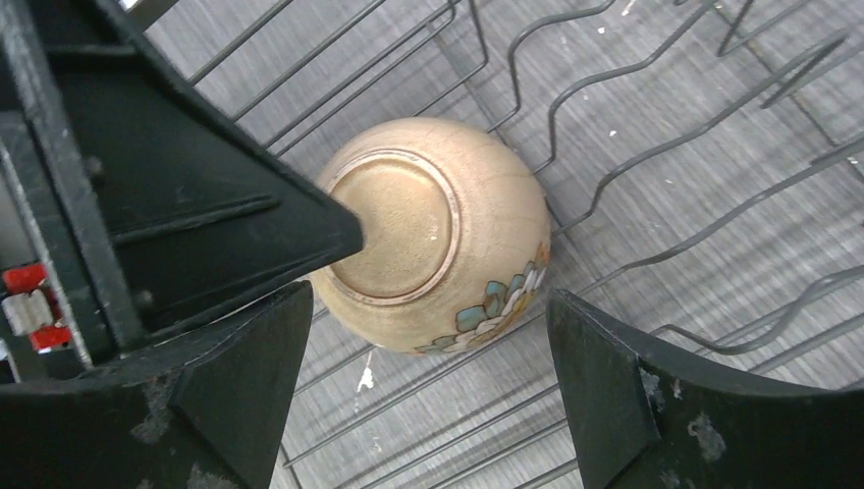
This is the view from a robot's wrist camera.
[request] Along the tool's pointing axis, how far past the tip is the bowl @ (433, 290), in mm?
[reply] 5 millimeters
